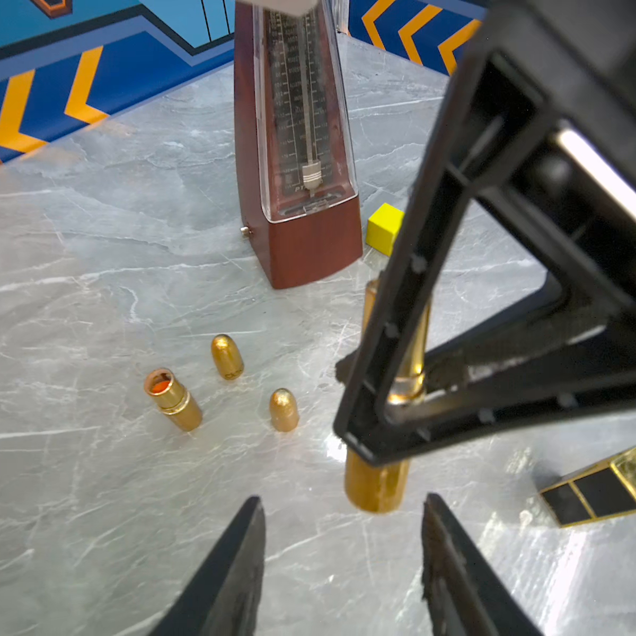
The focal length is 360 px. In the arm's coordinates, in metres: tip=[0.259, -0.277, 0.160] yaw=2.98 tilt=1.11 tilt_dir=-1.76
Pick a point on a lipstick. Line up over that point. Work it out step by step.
Lipstick: pixel (377, 484)
Going straight down, the gripper lands at: (346, 512)
Error right in the image ≈ 0.007 m
Error up in the image ≈ 0.005 m
Image right, in the arm's axes = (cos(yaw), sin(yaw)) = (cos(2.98), sin(2.98)) = (-0.987, 0.161)
Image up, in the arm's axes = (-sin(yaw), cos(yaw)) = (-0.161, -0.987)
Move = error right × image right + error up × image up = 0.007 × (-0.987, 0.161) + 0.005 × (-0.161, -0.987) = (-0.008, -0.004) m
New position = tip + move = (0.259, -0.277) + (-0.008, -0.004) = (0.251, -0.281) m
Length of the move = √((-0.008)² + (-0.004)²) = 0.009 m
Lined up before moving (within 0.02 m)? 0.009 < 0.02, so yes
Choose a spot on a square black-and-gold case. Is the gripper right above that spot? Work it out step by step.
Square black-and-gold case: pixel (608, 486)
Going straight down, the gripper lands at: (346, 512)
Error right in the image ≈ 0.140 m
Error up in the image ≈ 0.024 m
Image right, in the arm's axes = (cos(yaw), sin(yaw)) = (cos(2.98), sin(2.98)) = (-0.987, 0.161)
Image up, in the arm's axes = (-sin(yaw), cos(yaw)) = (-0.161, -0.987)
Move = error right × image right + error up × image up = 0.140 × (-0.987, 0.161) + 0.024 × (-0.161, -0.987) = (-0.142, -0.001) m
New position = tip + move = (0.259, -0.277) + (-0.142, -0.001) = (0.117, -0.278) m
Length of the move = √((-0.142)² + (-0.001)²) = 0.142 m
Lined up (within 0.02 m)? 0.142 ≥ 0.02, so no
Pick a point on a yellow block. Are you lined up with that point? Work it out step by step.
Yellow block: pixel (384, 229)
Going straight down, the gripper lands at: (346, 512)
Error right in the image ≈ 0.042 m
Error up in the image ≈ 0.233 m
Image right, in the arm's axes = (cos(yaw), sin(yaw)) = (cos(2.98), sin(2.98)) = (-0.987, 0.161)
Image up, in the arm's axes = (-sin(yaw), cos(yaw)) = (-0.161, -0.987)
Move = error right × image right + error up × image up = 0.042 × (-0.987, 0.161) + 0.233 × (-0.161, -0.987) = (-0.079, -0.223) m
New position = tip + move = (0.259, -0.277) + (-0.079, -0.223) = (0.180, -0.500) m
Length of the move = √((-0.079)² + (-0.223)²) = 0.237 m
Lined up (within 0.02 m)? 0.237 ≥ 0.02, so no
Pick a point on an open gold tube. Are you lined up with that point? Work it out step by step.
Open gold tube: pixel (173, 399)
Going straight down, the gripper lands at: (346, 512)
Error right in the image ≈ -0.098 m
Error up in the image ≈ 0.071 m
Image right, in the arm's axes = (cos(yaw), sin(yaw)) = (cos(2.98), sin(2.98)) = (-0.987, 0.161)
Image up, in the arm's axes = (-sin(yaw), cos(yaw)) = (-0.161, -0.987)
Move = error right × image right + error up × image up = -0.098 × (-0.987, 0.161) + 0.071 × (-0.161, -0.987) = (0.085, -0.086) m
New position = tip + move = (0.259, -0.277) + (0.085, -0.086) = (0.344, -0.363) m
Length of the move = √(0.085² + (-0.086)²) = 0.121 m
Lined up (within 0.02 m)? 0.121 ≥ 0.02, so no
